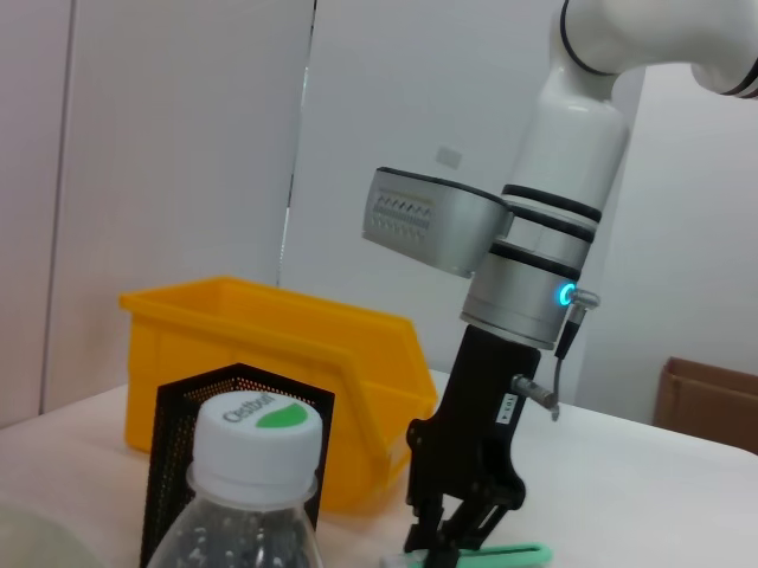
Moving the yellow bin at pixel (x=196, y=328) the least distance sideways to touch a side border, which border, right or left, would it touch?
A: left
B: right
A
If the brown cardboard box at pixel (x=706, y=401) swapped spots with whatever lies at the centre of the frame, would the brown cardboard box at pixel (x=706, y=401) head right or left?
A: right
B: left
B
